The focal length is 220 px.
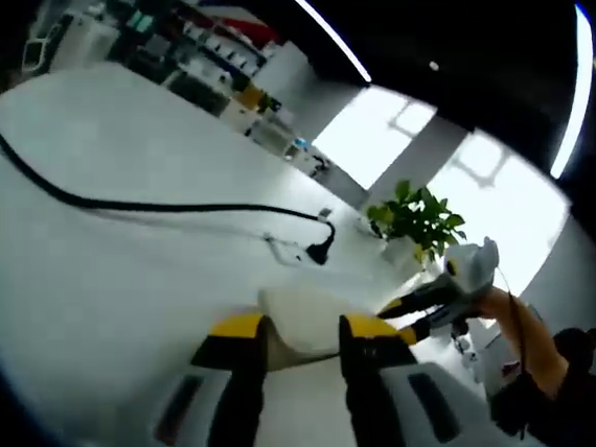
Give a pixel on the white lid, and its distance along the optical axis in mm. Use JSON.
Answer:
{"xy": [304, 322], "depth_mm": 191}

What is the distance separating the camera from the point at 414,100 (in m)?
2.757

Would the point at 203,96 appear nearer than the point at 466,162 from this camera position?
No

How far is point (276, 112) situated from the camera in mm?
2783

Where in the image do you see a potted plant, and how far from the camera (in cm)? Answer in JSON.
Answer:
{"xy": [416, 220], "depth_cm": 78.6}

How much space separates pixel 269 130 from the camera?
7.983 feet

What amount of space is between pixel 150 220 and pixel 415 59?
353.4 cm

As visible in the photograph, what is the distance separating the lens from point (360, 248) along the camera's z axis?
0.608 metres

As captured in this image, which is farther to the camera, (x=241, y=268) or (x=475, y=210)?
(x=475, y=210)

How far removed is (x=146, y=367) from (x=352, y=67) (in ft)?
16.471

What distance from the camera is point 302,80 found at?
4.272 meters

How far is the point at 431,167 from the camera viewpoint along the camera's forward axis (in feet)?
7.743

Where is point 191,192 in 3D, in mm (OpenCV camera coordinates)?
(-121, -35, 227)

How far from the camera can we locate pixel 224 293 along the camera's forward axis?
0.511 feet

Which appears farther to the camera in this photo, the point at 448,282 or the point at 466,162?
the point at 466,162

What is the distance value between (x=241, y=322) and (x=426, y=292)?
0.290m

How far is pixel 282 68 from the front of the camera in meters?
3.873

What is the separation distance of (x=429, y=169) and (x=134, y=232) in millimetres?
2958

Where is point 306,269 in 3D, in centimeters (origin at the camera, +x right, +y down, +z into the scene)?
(1.1, 6.1, 28.3)
